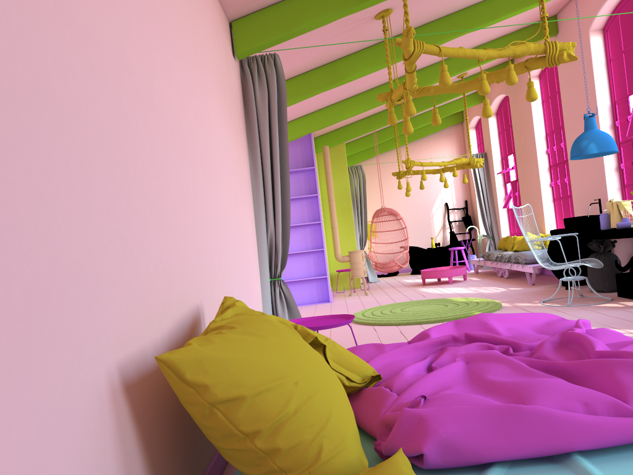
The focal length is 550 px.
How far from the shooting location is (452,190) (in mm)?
14729

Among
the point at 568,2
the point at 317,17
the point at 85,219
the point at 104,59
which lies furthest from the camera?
the point at 568,2

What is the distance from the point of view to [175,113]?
2.50 metres

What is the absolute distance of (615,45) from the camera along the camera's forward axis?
7.34 meters

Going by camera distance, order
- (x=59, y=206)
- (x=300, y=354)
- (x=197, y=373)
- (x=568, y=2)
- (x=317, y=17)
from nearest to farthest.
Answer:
(x=59, y=206)
(x=197, y=373)
(x=300, y=354)
(x=317, y=17)
(x=568, y=2)

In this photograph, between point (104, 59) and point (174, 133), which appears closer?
point (104, 59)

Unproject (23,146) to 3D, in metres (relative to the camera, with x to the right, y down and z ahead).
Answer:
(-0.64, -0.21, 1.20)

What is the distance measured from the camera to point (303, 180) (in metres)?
9.62

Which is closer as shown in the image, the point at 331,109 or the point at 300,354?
the point at 300,354

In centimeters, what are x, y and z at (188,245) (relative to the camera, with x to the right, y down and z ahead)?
(-58, 1, 248)

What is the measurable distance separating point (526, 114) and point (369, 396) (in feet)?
29.9

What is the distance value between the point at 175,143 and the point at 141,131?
44cm

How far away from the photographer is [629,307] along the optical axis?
5724 millimetres

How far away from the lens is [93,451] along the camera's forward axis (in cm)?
135

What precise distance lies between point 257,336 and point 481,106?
40.1 ft

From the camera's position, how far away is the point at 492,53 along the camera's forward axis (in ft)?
14.8

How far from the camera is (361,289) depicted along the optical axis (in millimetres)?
11080

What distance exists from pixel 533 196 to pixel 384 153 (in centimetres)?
529

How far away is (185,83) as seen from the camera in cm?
276

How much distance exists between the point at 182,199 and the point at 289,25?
8.68 feet

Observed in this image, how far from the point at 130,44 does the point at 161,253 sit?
0.77m

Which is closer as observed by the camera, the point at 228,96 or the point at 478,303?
the point at 228,96

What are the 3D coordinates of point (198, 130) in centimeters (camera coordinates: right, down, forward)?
(-63, -61, 295)
